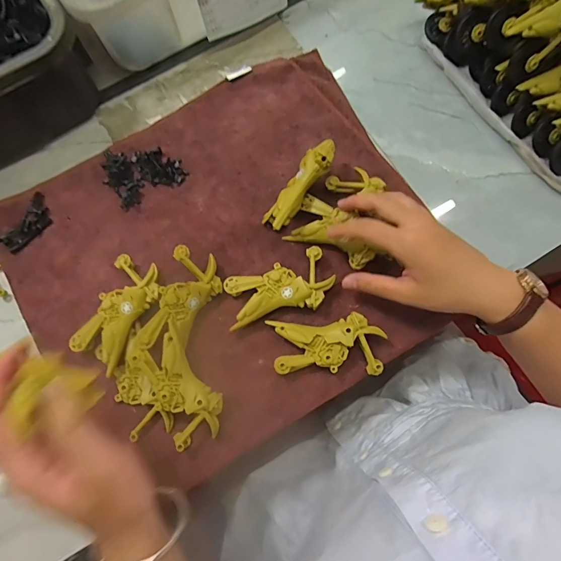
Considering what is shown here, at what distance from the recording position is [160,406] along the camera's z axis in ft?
1.074

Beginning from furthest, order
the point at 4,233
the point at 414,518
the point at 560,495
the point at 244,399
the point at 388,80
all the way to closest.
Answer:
the point at 388,80 → the point at 4,233 → the point at 244,399 → the point at 414,518 → the point at 560,495

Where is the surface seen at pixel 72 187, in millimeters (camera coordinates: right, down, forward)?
(-217, -97, 399)

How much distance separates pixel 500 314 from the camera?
11.35 inches

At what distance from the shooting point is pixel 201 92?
43.4 centimetres

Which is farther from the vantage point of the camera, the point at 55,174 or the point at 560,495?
the point at 55,174

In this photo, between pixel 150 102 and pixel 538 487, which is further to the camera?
pixel 150 102

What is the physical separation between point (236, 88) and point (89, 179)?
0.185 m

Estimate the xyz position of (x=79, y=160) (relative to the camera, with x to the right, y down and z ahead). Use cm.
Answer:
(-21.6, -12.9, 41.2)

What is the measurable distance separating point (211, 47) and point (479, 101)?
0.308 metres

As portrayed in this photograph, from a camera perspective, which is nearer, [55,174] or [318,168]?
[318,168]

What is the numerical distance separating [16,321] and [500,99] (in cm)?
53.3

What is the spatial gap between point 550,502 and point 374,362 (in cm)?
16.3

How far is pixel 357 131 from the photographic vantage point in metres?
0.409

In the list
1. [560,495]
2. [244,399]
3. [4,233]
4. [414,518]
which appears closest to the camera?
[560,495]

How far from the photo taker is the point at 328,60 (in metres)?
0.439

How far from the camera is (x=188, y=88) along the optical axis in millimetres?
434

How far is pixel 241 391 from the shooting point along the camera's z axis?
35.1cm

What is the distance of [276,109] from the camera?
415 mm

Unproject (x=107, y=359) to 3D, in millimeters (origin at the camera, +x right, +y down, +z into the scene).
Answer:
(-154, 70, 339)

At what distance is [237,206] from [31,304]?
0.730 feet

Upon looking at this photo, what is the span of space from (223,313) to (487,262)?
0.233 meters

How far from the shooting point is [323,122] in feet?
1.340
